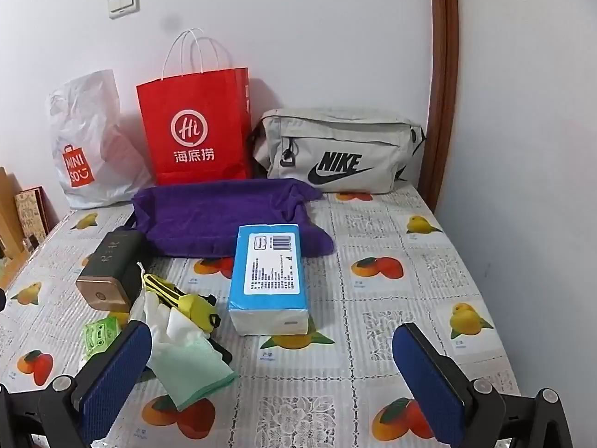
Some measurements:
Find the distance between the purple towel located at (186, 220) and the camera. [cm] 54.7 centimetres.
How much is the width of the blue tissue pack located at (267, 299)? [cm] 8.7 centimetres.
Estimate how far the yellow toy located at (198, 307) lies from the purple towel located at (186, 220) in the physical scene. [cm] 28.9 centimetres.
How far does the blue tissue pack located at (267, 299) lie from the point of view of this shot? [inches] 12.3 inches.
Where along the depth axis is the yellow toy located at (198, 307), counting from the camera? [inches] 11.7 inches.
